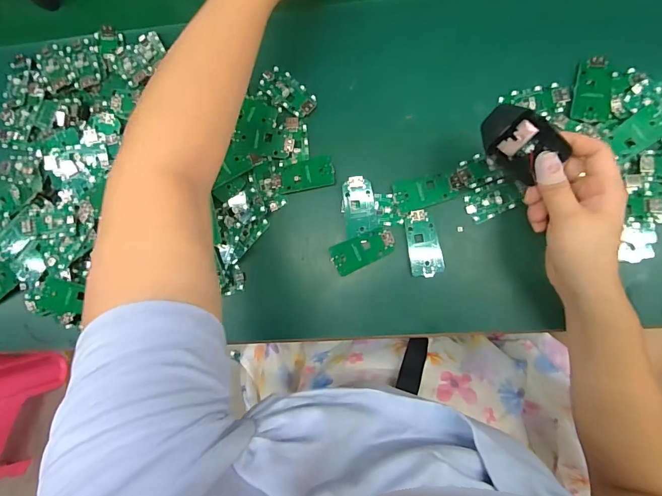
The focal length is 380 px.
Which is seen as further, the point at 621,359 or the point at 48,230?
the point at 48,230

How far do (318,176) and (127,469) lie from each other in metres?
0.291

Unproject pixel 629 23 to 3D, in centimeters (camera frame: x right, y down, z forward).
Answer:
(41.8, -31.5, 53.9)

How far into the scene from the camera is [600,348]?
30.6cm

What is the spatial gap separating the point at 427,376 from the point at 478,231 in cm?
15.5

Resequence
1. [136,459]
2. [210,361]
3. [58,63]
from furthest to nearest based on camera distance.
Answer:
[58,63] > [210,361] > [136,459]

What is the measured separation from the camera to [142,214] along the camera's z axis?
25.2 cm

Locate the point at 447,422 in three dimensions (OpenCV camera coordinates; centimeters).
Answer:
(8.6, 12.9, 28.3)

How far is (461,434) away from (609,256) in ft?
0.562

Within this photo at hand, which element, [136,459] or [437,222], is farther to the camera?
[437,222]

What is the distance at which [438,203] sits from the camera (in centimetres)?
37.4

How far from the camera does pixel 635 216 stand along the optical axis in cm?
34.7

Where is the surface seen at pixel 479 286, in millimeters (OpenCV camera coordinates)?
(144, 38, 373)

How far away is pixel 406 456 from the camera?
0.227m

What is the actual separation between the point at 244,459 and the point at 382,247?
9.45 inches

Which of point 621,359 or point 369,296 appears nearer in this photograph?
point 621,359

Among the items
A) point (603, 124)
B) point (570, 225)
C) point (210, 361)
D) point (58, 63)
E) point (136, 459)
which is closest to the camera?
point (136, 459)

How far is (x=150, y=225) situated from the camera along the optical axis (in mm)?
253

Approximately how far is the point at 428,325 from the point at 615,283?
0.160 meters

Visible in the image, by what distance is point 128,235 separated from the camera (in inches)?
9.68

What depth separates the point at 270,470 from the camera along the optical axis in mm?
181

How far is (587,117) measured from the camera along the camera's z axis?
0.360 m

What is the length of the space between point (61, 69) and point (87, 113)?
0.064 metres
